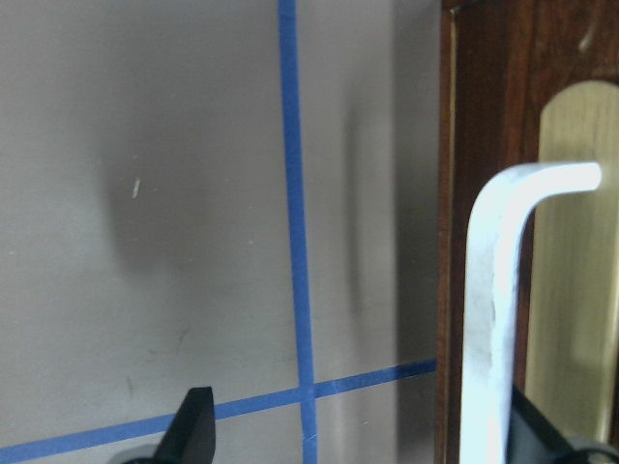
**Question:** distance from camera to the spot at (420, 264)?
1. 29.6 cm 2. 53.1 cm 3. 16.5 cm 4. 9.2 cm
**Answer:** 1

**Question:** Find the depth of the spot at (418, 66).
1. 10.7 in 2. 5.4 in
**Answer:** 1

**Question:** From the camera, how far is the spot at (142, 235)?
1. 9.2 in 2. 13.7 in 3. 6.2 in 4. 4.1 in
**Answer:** 1

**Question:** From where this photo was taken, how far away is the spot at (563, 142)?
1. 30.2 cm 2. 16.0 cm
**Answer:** 2

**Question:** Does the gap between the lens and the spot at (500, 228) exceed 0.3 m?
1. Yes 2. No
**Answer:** 2

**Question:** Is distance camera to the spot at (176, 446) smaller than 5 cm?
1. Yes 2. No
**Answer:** 2

